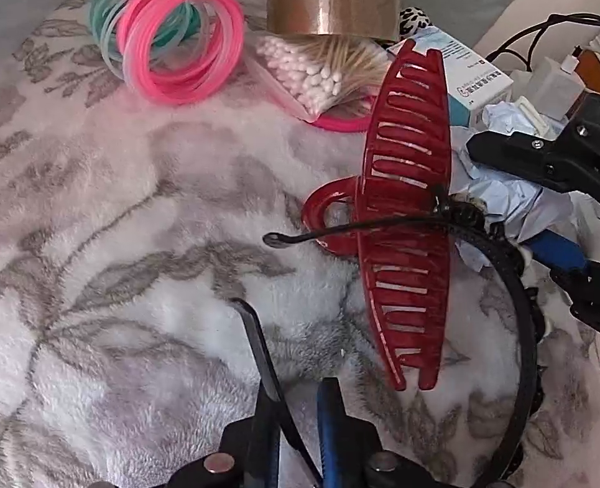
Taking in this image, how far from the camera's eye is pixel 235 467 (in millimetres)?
70

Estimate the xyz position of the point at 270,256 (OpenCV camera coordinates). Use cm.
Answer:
(-1.1, 0.5, 15.0)

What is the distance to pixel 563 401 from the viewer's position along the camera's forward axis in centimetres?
16.5

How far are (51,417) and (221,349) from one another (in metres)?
0.064

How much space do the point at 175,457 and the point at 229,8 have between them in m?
0.190

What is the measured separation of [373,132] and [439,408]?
0.111 m

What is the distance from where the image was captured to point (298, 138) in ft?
0.619

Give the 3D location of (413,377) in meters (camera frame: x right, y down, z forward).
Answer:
(0.046, 0.052, 0.142)

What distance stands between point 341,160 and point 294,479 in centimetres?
14.6

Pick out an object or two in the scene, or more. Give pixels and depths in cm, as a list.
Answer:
- bare floral blanket [47, 299]: 11.3 cm

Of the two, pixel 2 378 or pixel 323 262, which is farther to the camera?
pixel 323 262

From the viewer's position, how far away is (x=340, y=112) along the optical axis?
0.671 feet

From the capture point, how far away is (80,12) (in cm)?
20.0

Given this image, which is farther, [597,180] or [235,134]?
[235,134]

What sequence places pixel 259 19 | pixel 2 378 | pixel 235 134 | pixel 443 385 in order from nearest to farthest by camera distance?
pixel 2 378 → pixel 443 385 → pixel 235 134 → pixel 259 19

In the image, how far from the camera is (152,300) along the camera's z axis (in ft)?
0.413

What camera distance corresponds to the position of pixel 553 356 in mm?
178

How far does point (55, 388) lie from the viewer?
0.100m
